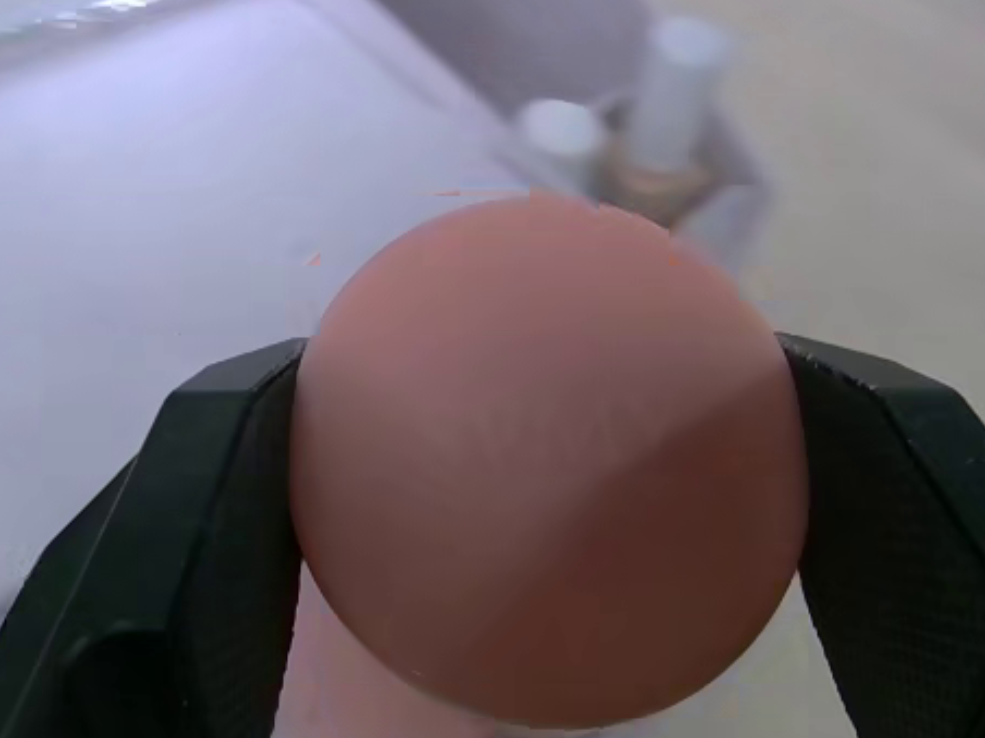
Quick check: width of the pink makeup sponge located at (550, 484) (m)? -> 0.050 m.
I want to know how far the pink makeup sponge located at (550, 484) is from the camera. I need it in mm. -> 80 mm.
